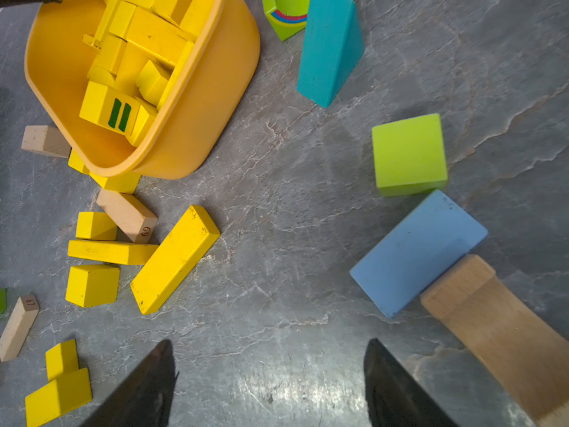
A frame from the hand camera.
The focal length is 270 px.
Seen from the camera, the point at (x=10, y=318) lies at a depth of 0.306 meters.
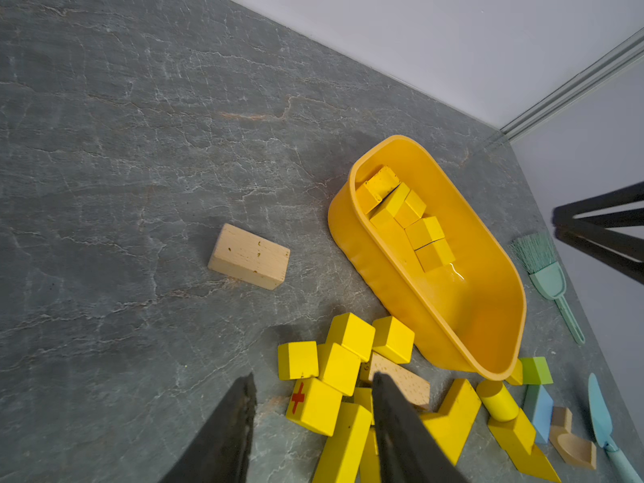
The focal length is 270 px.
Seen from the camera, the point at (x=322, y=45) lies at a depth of 0.433 meters.
